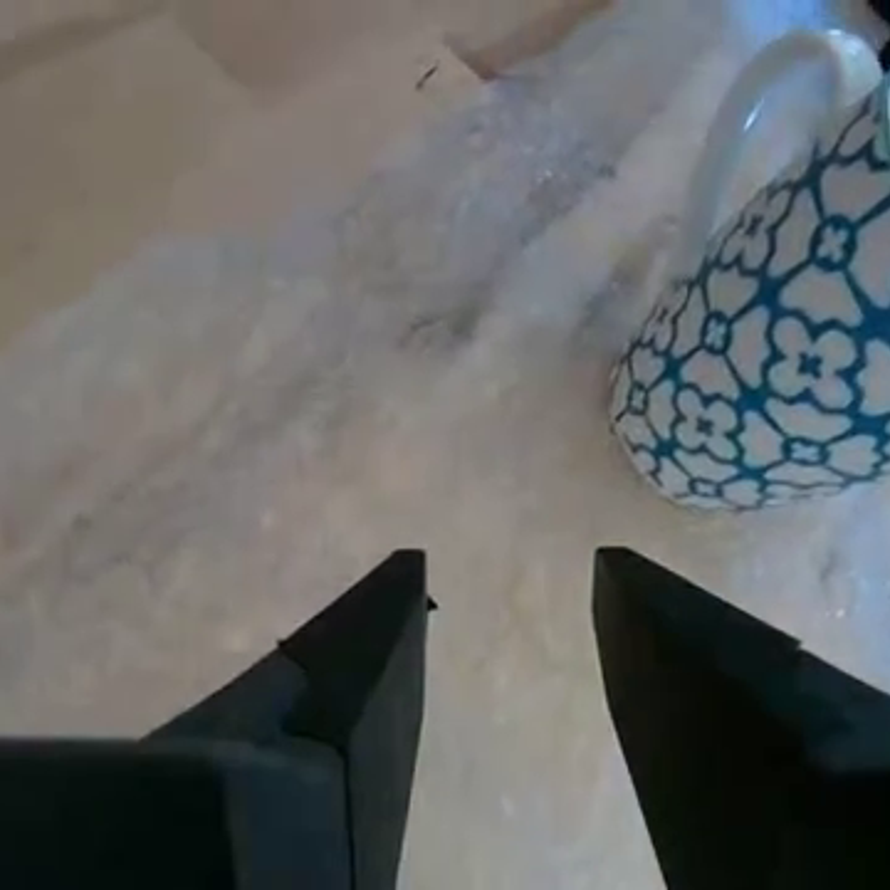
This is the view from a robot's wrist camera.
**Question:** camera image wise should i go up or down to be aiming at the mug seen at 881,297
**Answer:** up

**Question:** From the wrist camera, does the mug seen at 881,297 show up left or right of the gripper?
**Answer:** right

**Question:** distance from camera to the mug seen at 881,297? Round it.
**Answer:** 17 centimeters

